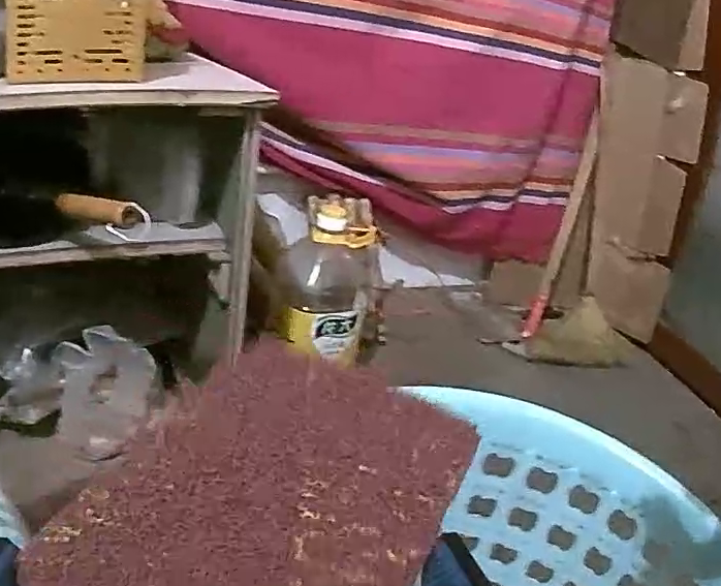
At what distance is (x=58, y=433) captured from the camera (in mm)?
837

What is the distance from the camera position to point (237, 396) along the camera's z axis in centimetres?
13.2

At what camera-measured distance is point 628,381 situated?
141.5cm

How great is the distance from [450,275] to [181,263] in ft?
2.698

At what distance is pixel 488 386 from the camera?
4.169 ft

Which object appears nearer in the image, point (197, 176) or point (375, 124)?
point (197, 176)

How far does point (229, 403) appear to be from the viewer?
0.129 metres

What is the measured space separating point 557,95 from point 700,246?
0.507 m

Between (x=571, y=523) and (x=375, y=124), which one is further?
(x=375, y=124)

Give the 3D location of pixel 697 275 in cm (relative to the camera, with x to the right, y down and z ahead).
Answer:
(85.1, -7.1, 144.1)

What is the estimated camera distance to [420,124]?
1.221 m

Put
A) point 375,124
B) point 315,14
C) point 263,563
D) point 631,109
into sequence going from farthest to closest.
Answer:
point 631,109 → point 375,124 → point 315,14 → point 263,563

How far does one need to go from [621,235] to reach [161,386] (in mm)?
1194

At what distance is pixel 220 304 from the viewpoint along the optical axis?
0.798m

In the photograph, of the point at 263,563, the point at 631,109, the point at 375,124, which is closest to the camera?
the point at 263,563

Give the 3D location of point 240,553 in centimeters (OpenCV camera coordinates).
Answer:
(-2.0, 4.4, 10.1)

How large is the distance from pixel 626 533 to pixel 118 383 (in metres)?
0.747

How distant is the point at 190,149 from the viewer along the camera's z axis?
0.722m

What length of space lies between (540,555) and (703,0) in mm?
1524

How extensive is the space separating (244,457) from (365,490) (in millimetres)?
24

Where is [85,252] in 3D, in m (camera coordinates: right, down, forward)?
(-0.316, -0.053, 0.693)

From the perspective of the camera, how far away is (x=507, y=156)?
1.368 metres
